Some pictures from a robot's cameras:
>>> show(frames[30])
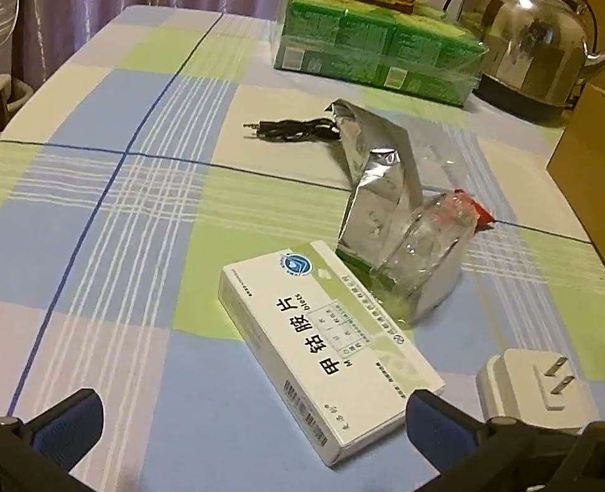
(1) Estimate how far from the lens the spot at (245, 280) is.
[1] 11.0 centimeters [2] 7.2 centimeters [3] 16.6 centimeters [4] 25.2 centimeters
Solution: [4] 25.2 centimeters
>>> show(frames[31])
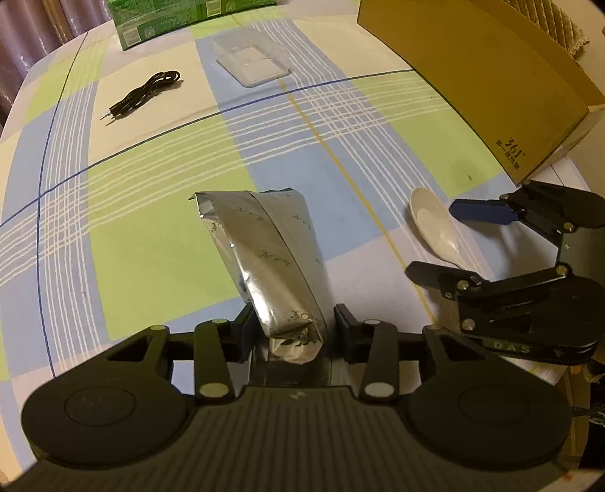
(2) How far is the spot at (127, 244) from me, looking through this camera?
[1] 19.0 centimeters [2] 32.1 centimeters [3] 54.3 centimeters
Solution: [1] 19.0 centimeters
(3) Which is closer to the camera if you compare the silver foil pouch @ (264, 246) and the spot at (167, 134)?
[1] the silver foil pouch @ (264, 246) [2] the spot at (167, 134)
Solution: [1] the silver foil pouch @ (264, 246)
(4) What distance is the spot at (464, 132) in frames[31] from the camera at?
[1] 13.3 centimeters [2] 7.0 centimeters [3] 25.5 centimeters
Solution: [3] 25.5 centimeters
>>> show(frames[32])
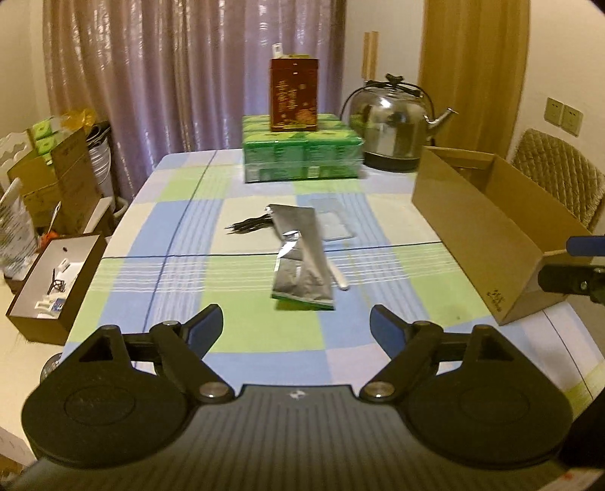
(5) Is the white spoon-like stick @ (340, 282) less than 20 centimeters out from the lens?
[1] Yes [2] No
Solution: [2] No
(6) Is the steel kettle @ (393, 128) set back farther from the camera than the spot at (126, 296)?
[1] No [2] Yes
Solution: [2] Yes
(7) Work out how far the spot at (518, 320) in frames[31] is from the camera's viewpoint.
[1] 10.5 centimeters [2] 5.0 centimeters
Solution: [1] 10.5 centimeters
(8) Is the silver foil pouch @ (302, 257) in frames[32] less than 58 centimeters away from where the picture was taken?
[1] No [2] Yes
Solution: [2] Yes
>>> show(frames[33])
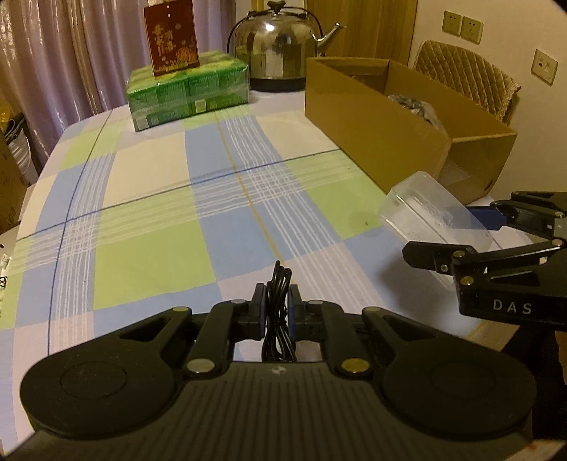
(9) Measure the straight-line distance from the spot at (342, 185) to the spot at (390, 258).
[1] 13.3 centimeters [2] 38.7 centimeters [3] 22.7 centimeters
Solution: [1] 13.3 centimeters
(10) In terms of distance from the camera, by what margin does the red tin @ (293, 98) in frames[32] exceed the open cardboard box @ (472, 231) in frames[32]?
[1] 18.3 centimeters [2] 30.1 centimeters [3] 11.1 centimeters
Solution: [1] 18.3 centimeters
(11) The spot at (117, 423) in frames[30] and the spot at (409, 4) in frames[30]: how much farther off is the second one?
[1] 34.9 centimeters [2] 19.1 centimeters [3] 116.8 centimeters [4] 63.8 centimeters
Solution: [1] 34.9 centimeters
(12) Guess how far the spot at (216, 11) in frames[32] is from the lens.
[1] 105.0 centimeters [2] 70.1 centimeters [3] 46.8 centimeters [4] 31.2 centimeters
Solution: [1] 105.0 centimeters
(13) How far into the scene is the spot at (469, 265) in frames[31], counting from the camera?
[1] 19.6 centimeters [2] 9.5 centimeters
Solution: [1] 19.6 centimeters
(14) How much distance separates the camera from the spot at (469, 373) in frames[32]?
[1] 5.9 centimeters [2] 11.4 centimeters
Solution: [1] 5.9 centimeters
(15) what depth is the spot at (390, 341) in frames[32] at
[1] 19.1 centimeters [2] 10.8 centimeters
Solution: [2] 10.8 centimeters
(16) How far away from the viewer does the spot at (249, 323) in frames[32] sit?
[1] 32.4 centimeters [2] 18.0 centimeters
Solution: [1] 32.4 centimeters
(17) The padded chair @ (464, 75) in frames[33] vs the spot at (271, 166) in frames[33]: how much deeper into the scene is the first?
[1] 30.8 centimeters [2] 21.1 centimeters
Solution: [2] 21.1 centimeters
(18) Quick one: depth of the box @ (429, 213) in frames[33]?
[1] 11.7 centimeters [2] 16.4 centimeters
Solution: [2] 16.4 centimeters
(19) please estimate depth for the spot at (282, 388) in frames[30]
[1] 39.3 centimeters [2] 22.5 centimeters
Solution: [2] 22.5 centimeters
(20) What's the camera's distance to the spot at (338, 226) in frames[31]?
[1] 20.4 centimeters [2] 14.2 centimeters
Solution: [1] 20.4 centimeters
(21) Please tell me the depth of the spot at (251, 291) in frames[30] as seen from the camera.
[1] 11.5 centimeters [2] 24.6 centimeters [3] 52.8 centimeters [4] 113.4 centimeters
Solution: [2] 24.6 centimeters
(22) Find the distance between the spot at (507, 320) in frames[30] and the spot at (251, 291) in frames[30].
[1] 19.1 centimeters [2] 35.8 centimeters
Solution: [1] 19.1 centimeters
